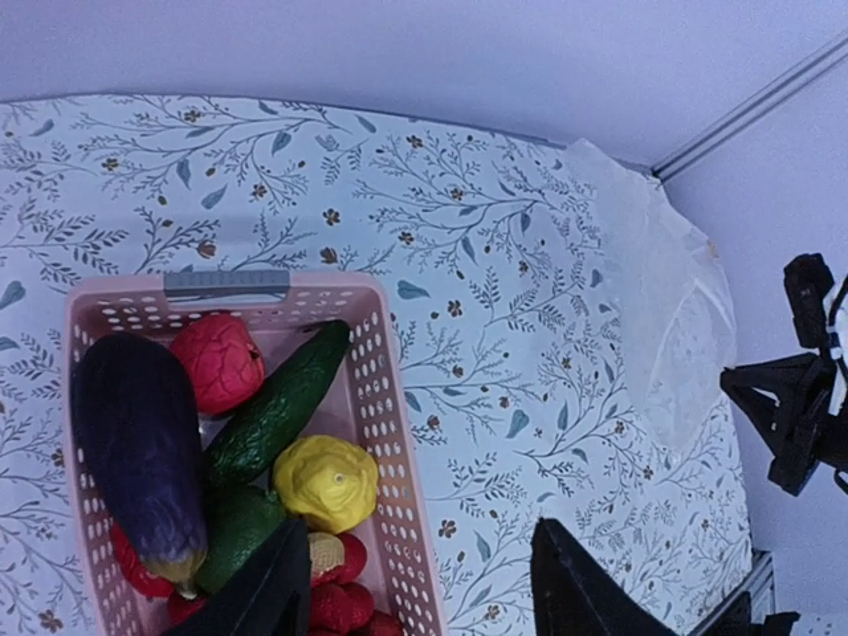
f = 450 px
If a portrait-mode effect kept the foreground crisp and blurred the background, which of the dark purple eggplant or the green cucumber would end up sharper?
the dark purple eggplant
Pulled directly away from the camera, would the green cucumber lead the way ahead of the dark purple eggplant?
yes
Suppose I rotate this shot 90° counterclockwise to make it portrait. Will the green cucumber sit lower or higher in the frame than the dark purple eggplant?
higher
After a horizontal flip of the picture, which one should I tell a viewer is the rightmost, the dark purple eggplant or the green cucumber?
the dark purple eggplant
